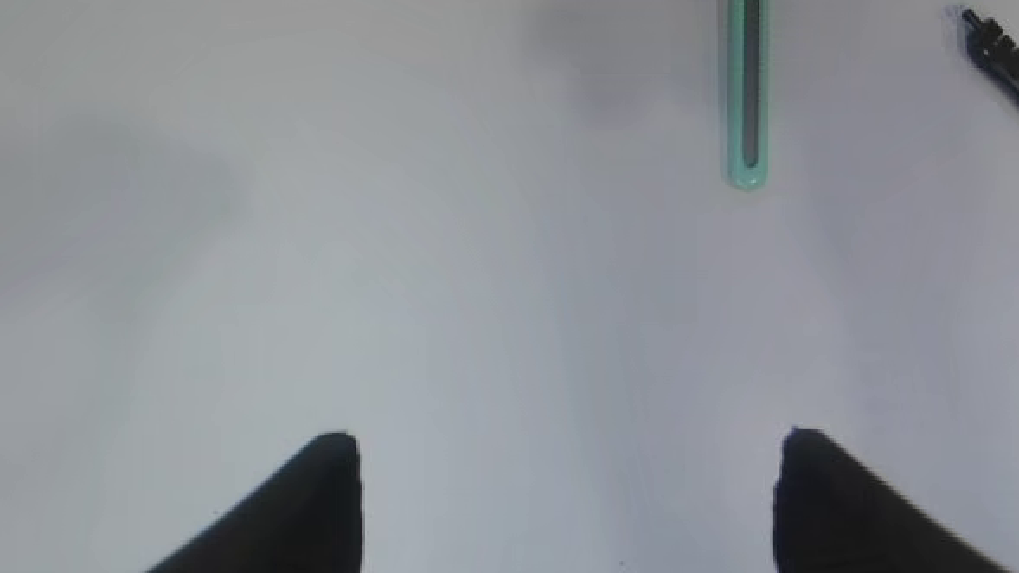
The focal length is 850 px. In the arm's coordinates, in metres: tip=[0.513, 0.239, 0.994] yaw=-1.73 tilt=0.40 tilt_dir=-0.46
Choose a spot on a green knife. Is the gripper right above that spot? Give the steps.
Green knife: pixel (746, 54)
Going straight down, the gripper lands at: (493, 351)
Offset right in the picture ≈ 0.100 m
Offset up in the picture ≈ 0.121 m
Picture right, in the arm's axes = (cos(yaw), sin(yaw)) = (cos(-1.73), sin(-1.73)) = (-0.159, -0.987)
Picture up, in the arm's axes = (-sin(yaw), cos(yaw)) = (0.987, -0.159)
Move = offset right × picture right + offset up × picture up = 0.100 × (-0.159, -0.987) + 0.121 × (0.987, -0.159) = (0.104, -0.118) m
New position = tip + move = (0.513, 0.239) + (0.104, -0.118) = (0.617, 0.121) m
Distance to move = √(0.104² + (-0.118)²) = 0.157 m
Lined up (within 0.02 m)? 0.157 ≥ 0.02, so no
